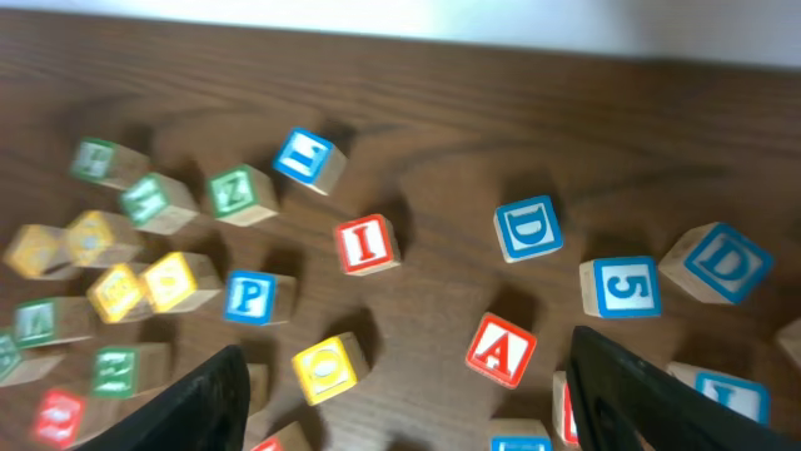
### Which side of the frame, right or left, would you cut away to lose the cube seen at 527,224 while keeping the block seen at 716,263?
left

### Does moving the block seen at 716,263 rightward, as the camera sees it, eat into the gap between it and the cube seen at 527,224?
no

